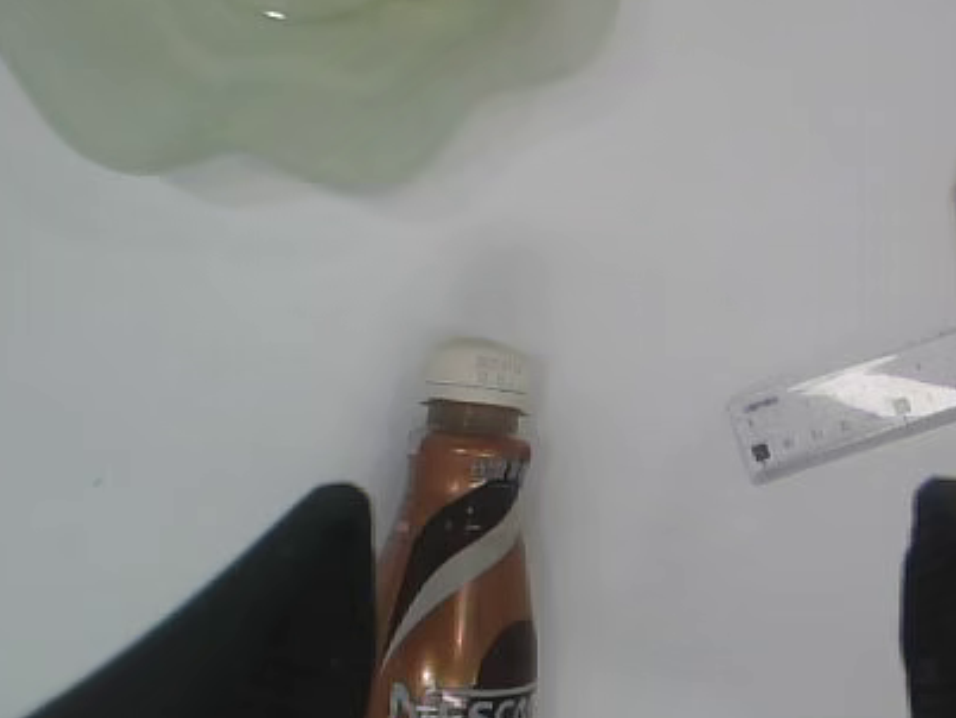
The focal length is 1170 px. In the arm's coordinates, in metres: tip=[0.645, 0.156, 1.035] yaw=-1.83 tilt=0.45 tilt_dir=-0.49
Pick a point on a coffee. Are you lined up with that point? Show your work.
Coffee: pixel (455, 657)
Going straight down, the gripper lands at: (538, 406)
Error right in the image ≈ -0.024 m
Error up in the image ≈ -0.066 m
Image right, in the arm's axes = (cos(yaw), sin(yaw)) = (cos(-1.83), sin(-1.83)) = (-0.256, -0.967)
Image up, in the arm's axes = (-sin(yaw), cos(yaw)) = (0.967, -0.256)
Move = error right * image right + error up * image up = -0.024 * (-0.256, -0.967) + (-0.066) * (0.967, -0.256) = (-0.058, 0.040) m
New position = tip + move = (0.645, 0.156) + (-0.058, 0.040) = (0.587, 0.196) m
Distance to move = sqrt((-0.058)^2 + 0.040^2) = 0.070 m
Lined up (within 0.02 m)? 0.070 >= 0.02, so no
